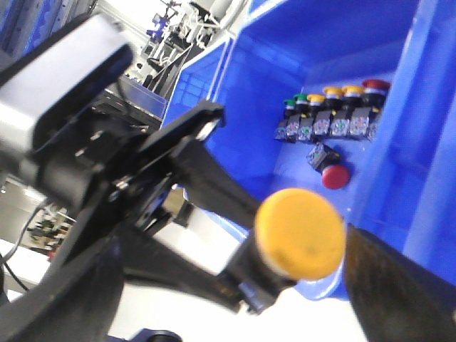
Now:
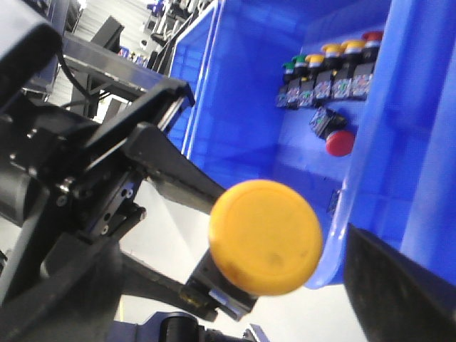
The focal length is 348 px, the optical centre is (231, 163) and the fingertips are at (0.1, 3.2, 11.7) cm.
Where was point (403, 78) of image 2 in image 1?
[407, 120]
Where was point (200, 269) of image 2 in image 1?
[235, 263]
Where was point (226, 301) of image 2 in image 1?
[254, 292]
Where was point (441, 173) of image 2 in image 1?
[437, 200]
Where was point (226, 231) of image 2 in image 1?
[274, 225]
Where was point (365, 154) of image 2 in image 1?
[370, 181]
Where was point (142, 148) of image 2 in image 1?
[185, 156]
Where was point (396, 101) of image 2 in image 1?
[399, 140]
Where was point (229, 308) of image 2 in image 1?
[252, 302]
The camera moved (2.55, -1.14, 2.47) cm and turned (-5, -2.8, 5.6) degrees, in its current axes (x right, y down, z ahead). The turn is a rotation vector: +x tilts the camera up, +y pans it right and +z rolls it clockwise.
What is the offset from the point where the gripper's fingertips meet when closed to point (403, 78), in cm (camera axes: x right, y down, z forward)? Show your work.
In image 1: (407, 120)
Lens distortion: small
Without the rotation = (407, 120) rotated by (5, 2.8, -5.6) degrees = (425, 69)
Shift in x = 425 - 403 = 22 px
Pixels from centre = 425 - 231 = 194 px
Depth = (focal length * move right - pixels from centre * move ahead) / shift = (348 * 2.55 - 194 * 2.47) / 22 = (887.4 - 479.18) / 22 = 408.22 / 22 = 18.6 cm
Right of the camera = (x - centre x) * depth / focal length = (403 - 231) * 18.6 / 348 = 9.2 cm
Down from the camera = (y - centre y) * depth / focal length = (78 - 163) * 18.6 / 348 = -4.5 cm
From the fingertips = (right, down, depth) - fingertips = (9.2, -4.5, 18.6) - (0.1, 3.2, 11.7) = (9.1, -7.7, 6.9) cm
Is that point where the fingertips would close? no
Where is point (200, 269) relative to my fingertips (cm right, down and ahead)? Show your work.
In image 1: (235, 263)
Lens distortion: small
Without the rotation = (235, 263) rotated by (5, 2.8, -5.6) degrees = (260, 229)
Shift in x = 260 - 200 = 60 px
Pixels from centre = 260 - 231 = 29 px
Depth = (focal length * move right - pixels from centre * move ahead) / shift = (348 * 2.55 - 29 * 2.47) / 60 = (887.4 - 71.63) / 60 = 815.77 / 60 = 13.6 cm
Right of the camera = (x - centre x) * depth / focal length = (200 - 231) * 13.6 / 348 = -1.2 cm
Down from the camera = (y - centre y) * depth / focal length = (269 - 163) * 13.6 / 348 = 4.1 cm
From the fingertips = (right, down, depth) - fingertips = (-1.2, 4.1, 13.6) - (0.1, 3.2, 11.7) = (-1.3, 0.9, 1.9) cm
Is that point where the fingertips would close? maybe
